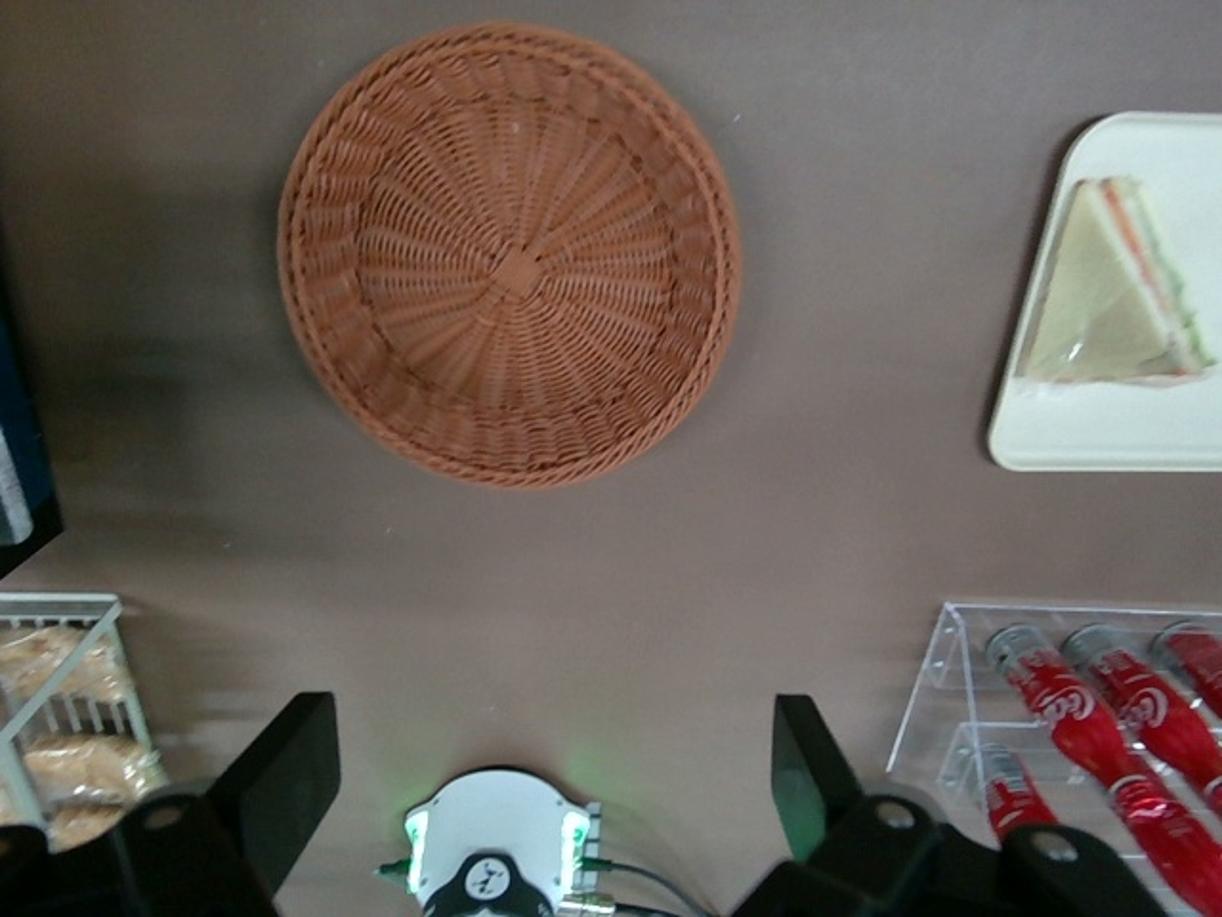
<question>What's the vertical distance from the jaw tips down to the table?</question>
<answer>Roughly 0.411 meters.</answer>
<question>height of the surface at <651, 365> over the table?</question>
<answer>Roughly 0.020 meters.</answer>
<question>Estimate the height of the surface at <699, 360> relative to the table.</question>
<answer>Roughly 0.059 meters.</answer>
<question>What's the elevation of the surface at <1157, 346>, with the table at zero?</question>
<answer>Roughly 0.021 meters.</answer>
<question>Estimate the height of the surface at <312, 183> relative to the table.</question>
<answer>Roughly 0.046 meters.</answer>
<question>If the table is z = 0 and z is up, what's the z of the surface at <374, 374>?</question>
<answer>Roughly 0.029 meters.</answer>
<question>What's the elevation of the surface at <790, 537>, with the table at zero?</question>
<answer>Roughly 0.000 meters.</answer>
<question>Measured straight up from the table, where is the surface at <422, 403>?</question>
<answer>Roughly 0.022 meters.</answer>
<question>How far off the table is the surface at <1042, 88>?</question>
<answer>Roughly 0.000 meters.</answer>
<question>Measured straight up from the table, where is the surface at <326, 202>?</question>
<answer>Roughly 0.032 meters.</answer>
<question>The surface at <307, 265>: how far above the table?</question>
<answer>Roughly 0.043 meters.</answer>
